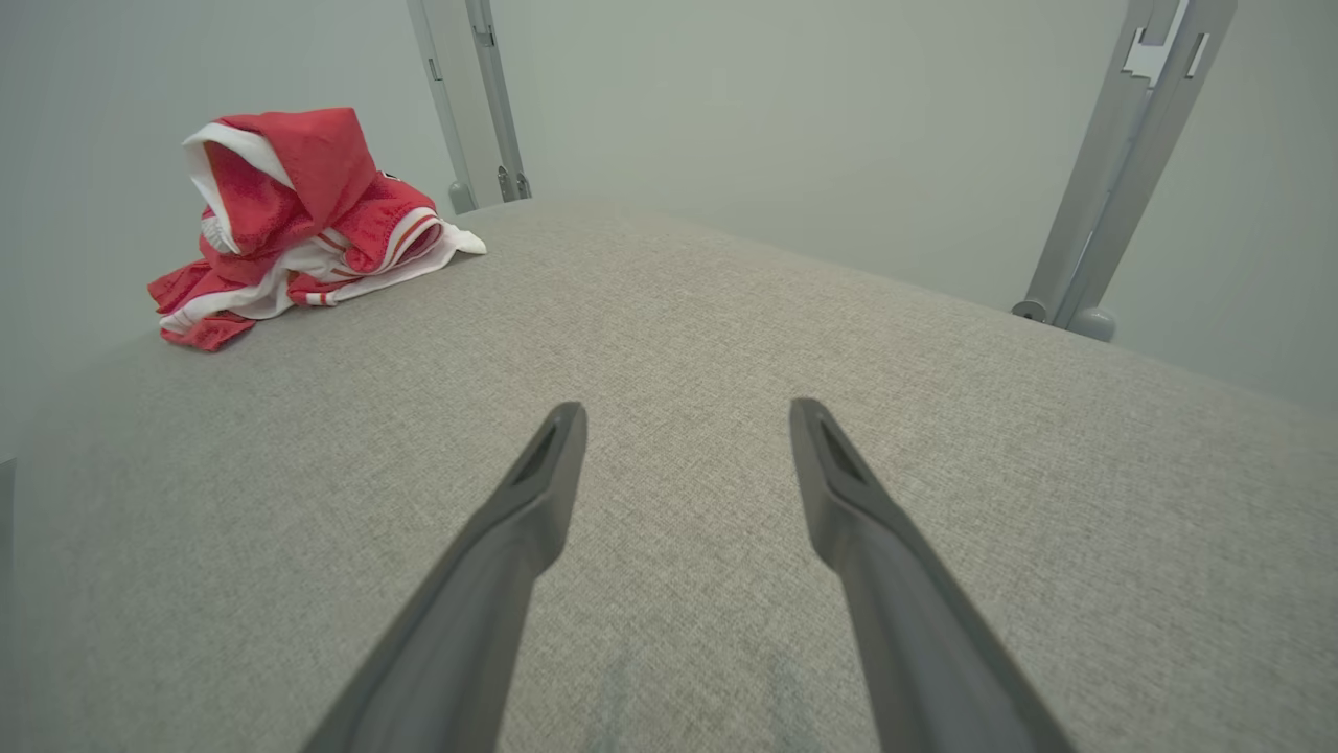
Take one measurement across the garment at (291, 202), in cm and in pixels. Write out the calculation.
True span ≈ 12.1 cm
Endpoints: (260, 115), (328, 304)
Apparent span = √((328 - 260)² + (304 - 115)²) = 201 px
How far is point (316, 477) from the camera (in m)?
0.23
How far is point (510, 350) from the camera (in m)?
0.30
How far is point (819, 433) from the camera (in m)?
0.10
